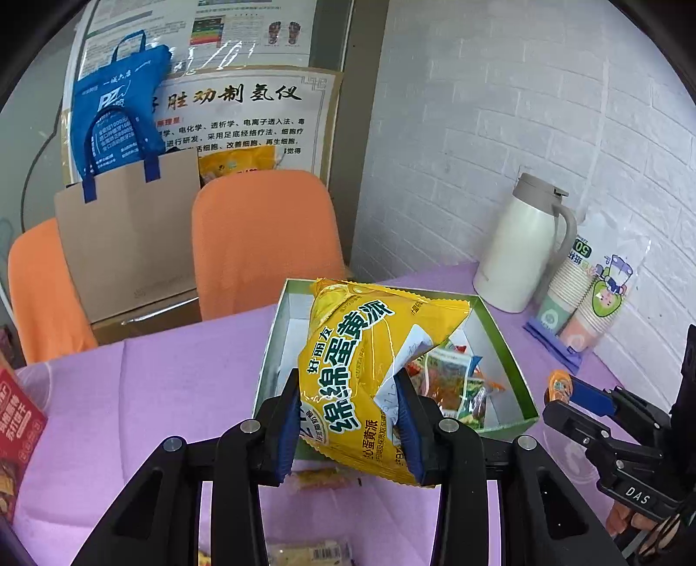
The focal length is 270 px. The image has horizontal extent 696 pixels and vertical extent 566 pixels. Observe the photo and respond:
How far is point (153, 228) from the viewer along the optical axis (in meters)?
0.499

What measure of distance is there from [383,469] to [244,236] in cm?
56.0

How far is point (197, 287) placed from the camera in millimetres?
528

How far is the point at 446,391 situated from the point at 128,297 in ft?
2.422

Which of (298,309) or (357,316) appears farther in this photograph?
(298,309)

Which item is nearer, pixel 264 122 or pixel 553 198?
pixel 553 198

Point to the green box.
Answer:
(504, 340)

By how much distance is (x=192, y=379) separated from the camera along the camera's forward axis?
0.272m

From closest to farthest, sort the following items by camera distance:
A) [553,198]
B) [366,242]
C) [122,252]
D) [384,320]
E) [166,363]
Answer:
[384,320], [166,363], [553,198], [122,252], [366,242]

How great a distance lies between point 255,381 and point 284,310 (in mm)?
96

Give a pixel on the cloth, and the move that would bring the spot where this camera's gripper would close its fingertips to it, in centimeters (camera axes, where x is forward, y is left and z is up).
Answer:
(391, 526), offset (4.8, -3.8, -16.4)

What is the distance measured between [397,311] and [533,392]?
33.8 cm

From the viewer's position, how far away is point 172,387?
0.257 meters

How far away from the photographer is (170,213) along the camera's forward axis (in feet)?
1.672

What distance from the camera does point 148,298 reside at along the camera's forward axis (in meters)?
0.567

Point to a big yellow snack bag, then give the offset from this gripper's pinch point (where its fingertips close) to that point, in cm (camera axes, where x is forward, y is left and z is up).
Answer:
[365, 366], offset (-2.7, -0.6, 1.1)

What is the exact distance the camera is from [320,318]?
12.5 centimetres

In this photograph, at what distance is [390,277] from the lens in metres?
0.947

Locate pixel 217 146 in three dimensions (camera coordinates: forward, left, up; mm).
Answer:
(650, 411, 493)

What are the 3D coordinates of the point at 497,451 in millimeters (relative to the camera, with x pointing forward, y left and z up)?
(66, -47, -46)
